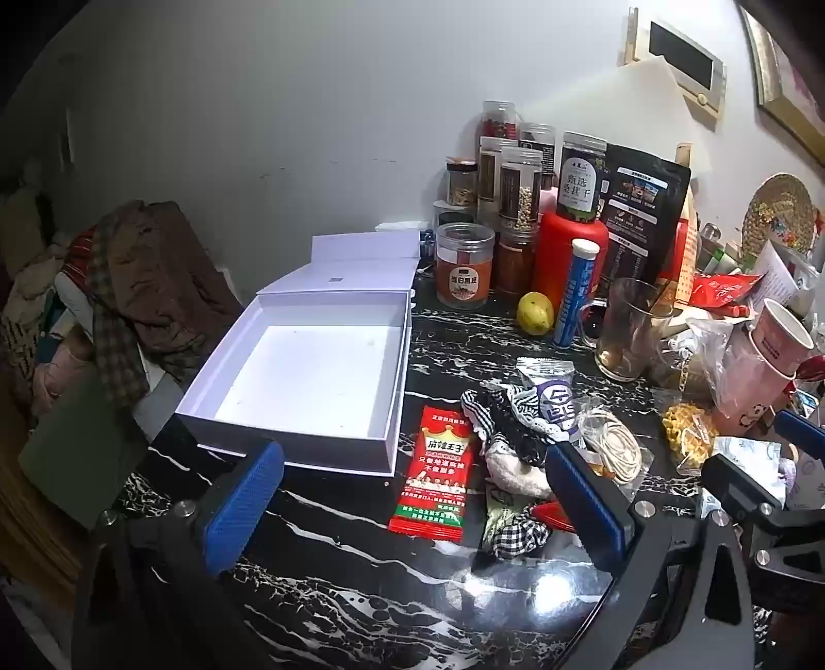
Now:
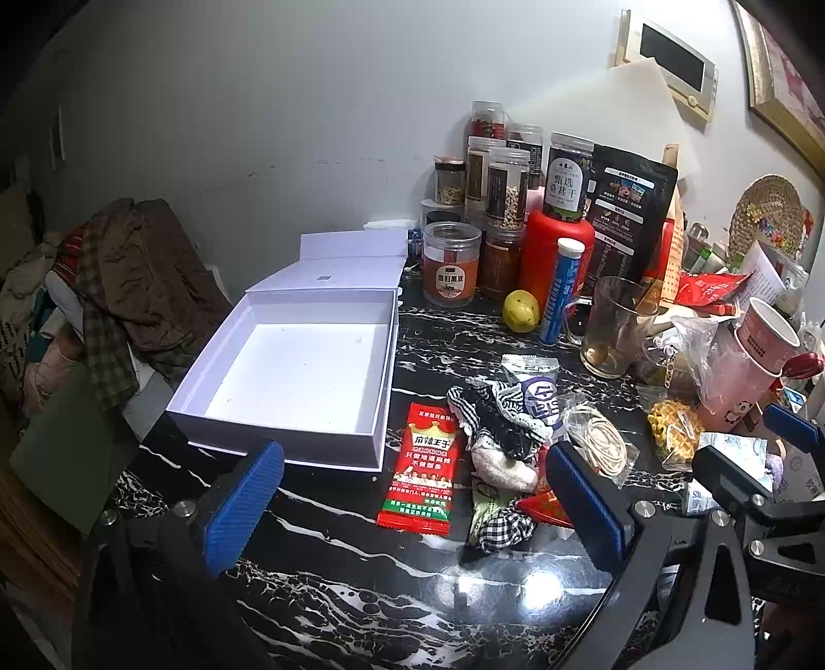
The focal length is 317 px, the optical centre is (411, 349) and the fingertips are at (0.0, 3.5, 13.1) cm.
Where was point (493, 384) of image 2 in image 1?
[508, 388]
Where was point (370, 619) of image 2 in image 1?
[380, 625]
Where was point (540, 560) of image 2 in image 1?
[553, 566]
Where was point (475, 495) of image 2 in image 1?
[488, 500]
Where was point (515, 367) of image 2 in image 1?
[530, 370]
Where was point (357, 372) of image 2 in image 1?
[369, 375]
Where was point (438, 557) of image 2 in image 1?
[450, 563]
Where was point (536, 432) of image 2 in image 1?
[552, 437]
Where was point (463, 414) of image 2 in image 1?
[477, 418]
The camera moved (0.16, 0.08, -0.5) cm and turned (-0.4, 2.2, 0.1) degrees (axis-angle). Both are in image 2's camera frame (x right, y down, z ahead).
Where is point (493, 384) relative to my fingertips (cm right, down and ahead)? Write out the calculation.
Match in image 1: (508, 388)
Lens distortion: small
Without the rotation = (508, 388) rotated by (0.4, -2.2, -0.1) degrees = (495, 385)
Parallax in x = 495 - 493 = 2 px, too small to triangulate
Depth by eye: about 27.2 cm
Right of the camera: about 7.3 cm
Down from the camera: about 3.1 cm
From the fingertips = (right, down, depth) - fingertips = (7.3, 3.1, 27.2) - (0.0, 3.5, 13.1) = (7.3, -0.4, 14.1) cm
If I closed now, would that point be between the fingertips? no
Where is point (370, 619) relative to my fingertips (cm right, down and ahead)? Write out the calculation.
Match in image 1: (380, 625)
Lens distortion: too large to triangulate
Depth by eye: about 17.0 cm
Right of the camera: about -3.0 cm
Down from the camera: about 20.1 cm
From the fingertips = (right, down, depth) - fingertips = (-3.0, 20.1, 17.0) - (0.0, 3.5, 13.1) = (-3.0, 16.6, 3.9) cm
If I closed now, would that point be between the fingertips? no
